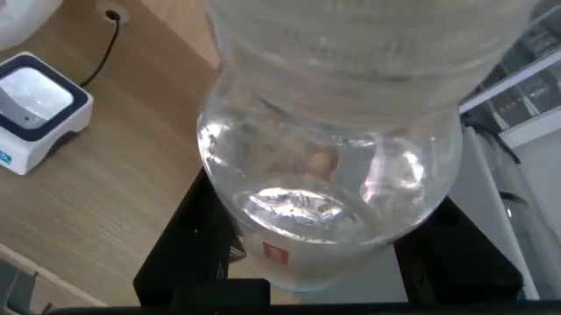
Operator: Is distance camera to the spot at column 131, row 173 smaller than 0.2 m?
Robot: No
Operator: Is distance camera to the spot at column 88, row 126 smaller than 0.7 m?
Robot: Yes
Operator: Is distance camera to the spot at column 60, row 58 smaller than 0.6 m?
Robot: Yes
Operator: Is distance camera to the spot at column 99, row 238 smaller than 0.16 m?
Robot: No
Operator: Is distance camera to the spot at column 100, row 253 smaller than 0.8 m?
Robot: Yes
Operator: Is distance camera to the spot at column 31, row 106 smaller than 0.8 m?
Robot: Yes
